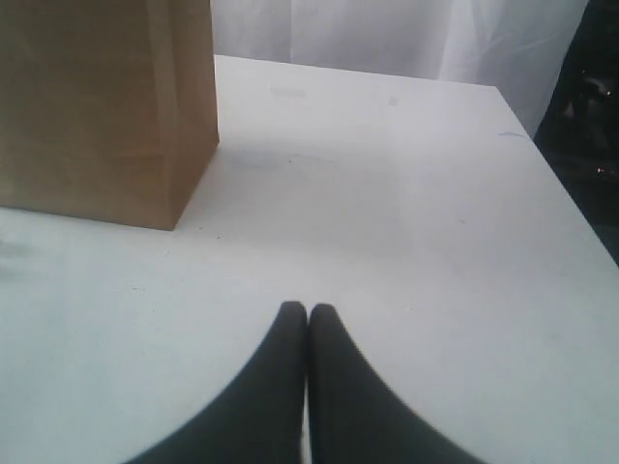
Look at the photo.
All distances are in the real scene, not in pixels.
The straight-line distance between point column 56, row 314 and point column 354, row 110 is 0.411 m.
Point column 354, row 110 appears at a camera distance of 0.598 m.
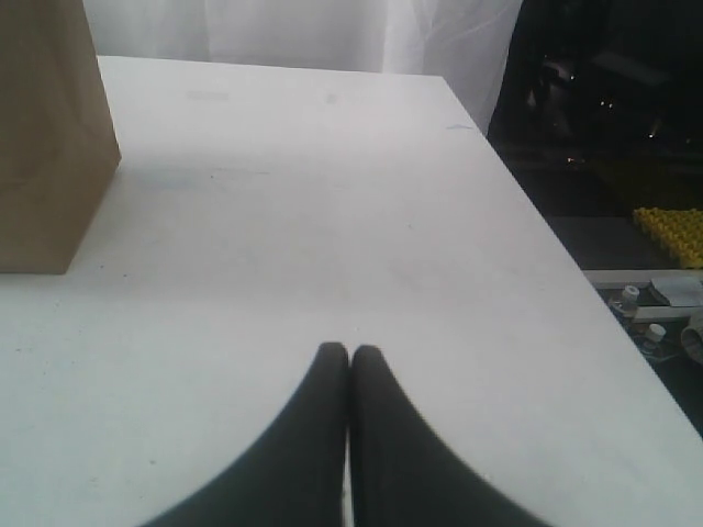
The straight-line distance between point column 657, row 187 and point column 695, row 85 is 0.783 m.
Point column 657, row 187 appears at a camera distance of 1.910 m.
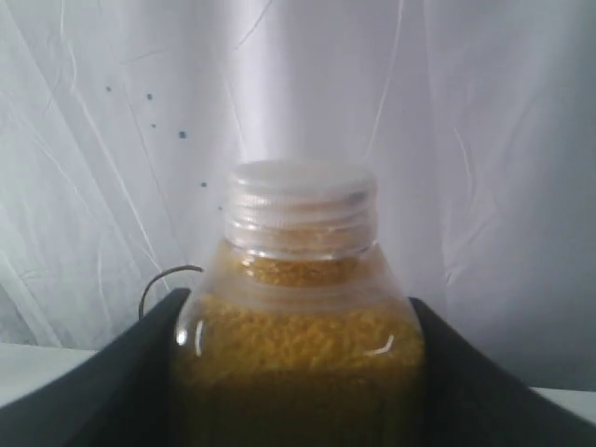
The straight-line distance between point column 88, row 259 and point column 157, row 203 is 0.221 m.
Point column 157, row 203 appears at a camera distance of 0.696 m.
